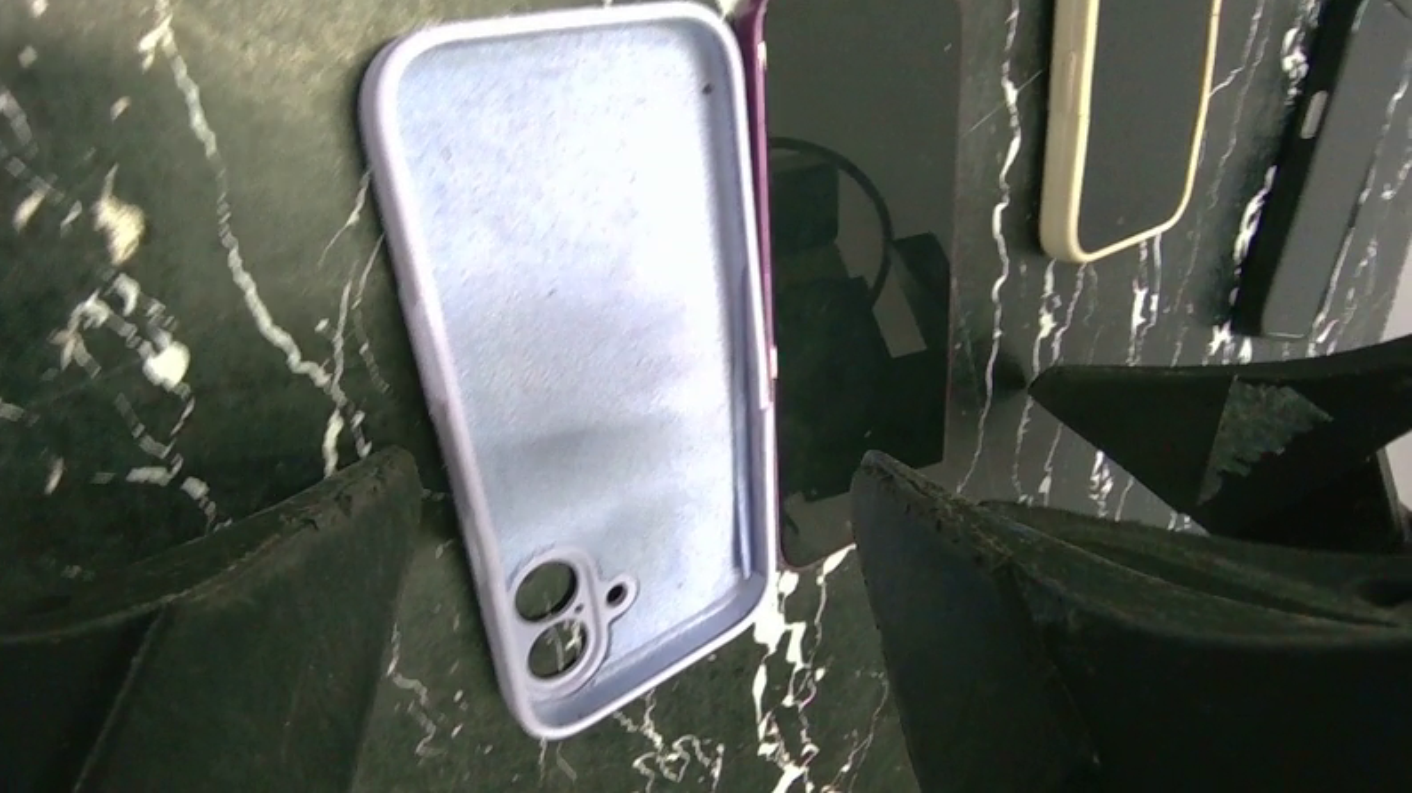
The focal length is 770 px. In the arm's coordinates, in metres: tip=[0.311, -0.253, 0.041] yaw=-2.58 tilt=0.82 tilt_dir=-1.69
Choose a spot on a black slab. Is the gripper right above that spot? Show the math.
Black slab: pixel (1329, 153)
Going straight down, the gripper lands at: (578, 433)
Gap right in the image ≈ 0.373 m
Gap up in the image ≈ 0.061 m
Image right, in the arm's axes = (cos(yaw), sin(yaw)) = (cos(-2.58), sin(-2.58)) = (-0.846, -0.533)
Image up, in the arm's axes = (-sin(yaw), cos(yaw)) = (0.533, -0.846)
Move = gap right × image right + gap up × image up = 0.373 × (-0.846, -0.533) + 0.061 × (0.533, -0.846) = (-0.283, -0.250) m
Target = tip + move = (0.311, -0.253) + (-0.283, -0.250) = (0.028, -0.503) m
Distance to move = √((-0.283)² + (-0.250)²) = 0.378 m
Lined up (within 0.02 m)? 0.378 ≥ 0.02, so no
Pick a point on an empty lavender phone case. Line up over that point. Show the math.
Empty lavender phone case: pixel (580, 333)
Going straight down, the gripper lands at: (578, 433)
Gap right in the image ≈ 0.001 m
Gap up in the image ≈ 0.022 m
Image right, in the arm's axes = (cos(yaw), sin(yaw)) = (cos(-2.58), sin(-2.58)) = (-0.846, -0.533)
Image up, in the arm's axes = (-sin(yaw), cos(yaw)) = (0.533, -0.846)
Move = gap right × image right + gap up × image up = 0.001 × (-0.846, -0.533) + 0.022 × (0.533, -0.846) = (0.011, -0.019) m
Target = tip + move = (0.311, -0.253) + (0.011, -0.019) = (0.322, -0.272) m
Distance to move = √(0.011² + (-0.019)²) = 0.022 m
Lined up to begin with (within 0.02 m)? 0.022 ≥ 0.02, so no
